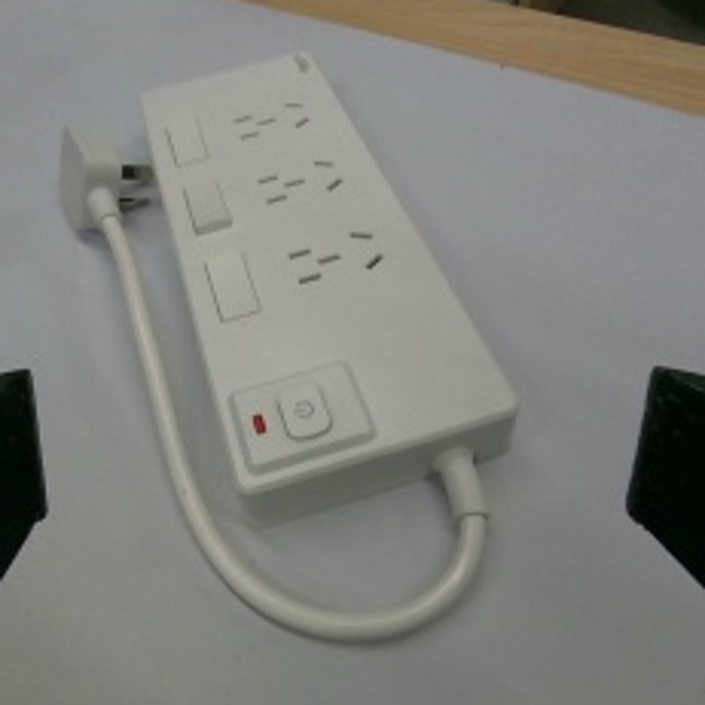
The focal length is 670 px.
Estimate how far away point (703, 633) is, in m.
0.17
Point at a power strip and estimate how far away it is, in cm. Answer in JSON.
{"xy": [361, 389], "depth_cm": 20.0}
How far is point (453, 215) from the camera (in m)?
0.28
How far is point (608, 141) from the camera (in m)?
0.29
